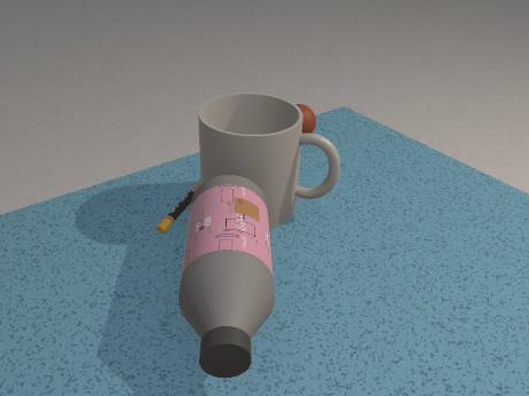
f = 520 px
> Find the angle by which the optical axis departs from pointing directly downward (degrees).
57
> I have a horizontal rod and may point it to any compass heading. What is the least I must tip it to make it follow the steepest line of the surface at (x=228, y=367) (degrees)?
90
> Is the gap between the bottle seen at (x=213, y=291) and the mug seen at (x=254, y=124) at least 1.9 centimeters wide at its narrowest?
no
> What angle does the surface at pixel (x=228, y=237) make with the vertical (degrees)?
89
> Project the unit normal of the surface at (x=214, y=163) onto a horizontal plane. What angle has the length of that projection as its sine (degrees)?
90
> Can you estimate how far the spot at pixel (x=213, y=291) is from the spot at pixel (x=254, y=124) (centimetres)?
21.8
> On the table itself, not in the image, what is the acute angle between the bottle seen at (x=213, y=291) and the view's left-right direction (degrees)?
88
